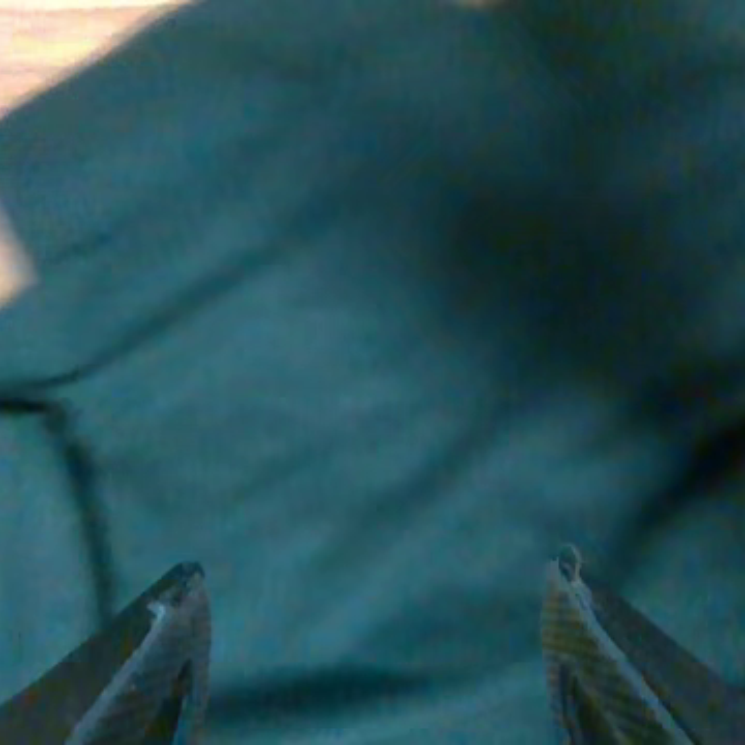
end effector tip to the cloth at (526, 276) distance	7.3in.
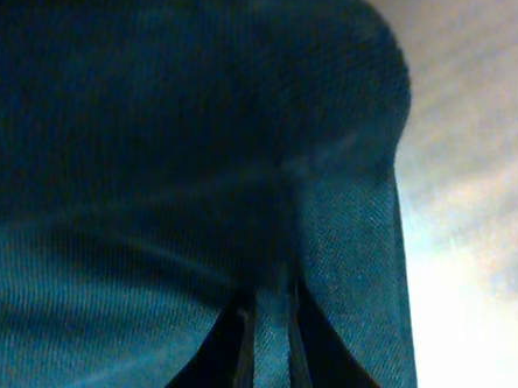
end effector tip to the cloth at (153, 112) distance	2.2in.
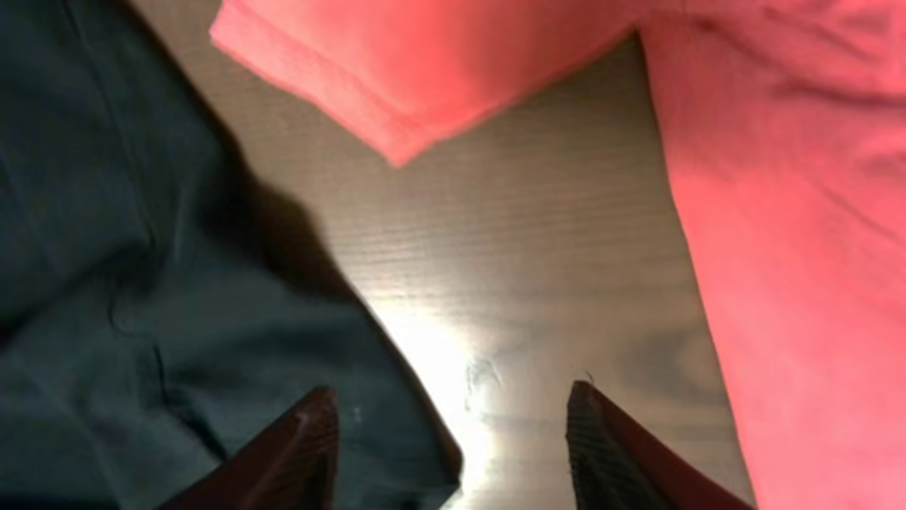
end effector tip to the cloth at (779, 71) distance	7.8in.
